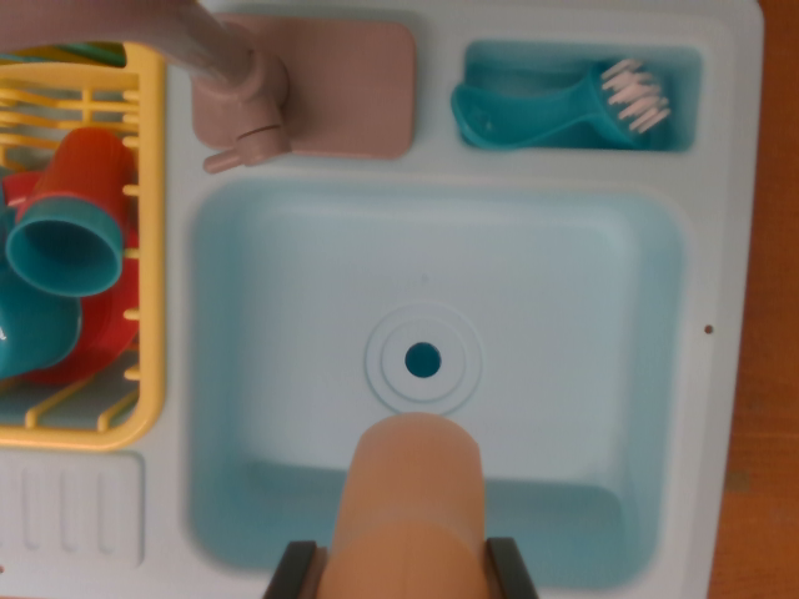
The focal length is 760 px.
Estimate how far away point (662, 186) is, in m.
0.305
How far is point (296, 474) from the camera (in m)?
0.386
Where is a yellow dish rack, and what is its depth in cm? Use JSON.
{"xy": [48, 99], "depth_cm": 33.4}
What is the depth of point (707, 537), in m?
0.318
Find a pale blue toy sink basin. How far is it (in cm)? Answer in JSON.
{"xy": [556, 290], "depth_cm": 36.9}
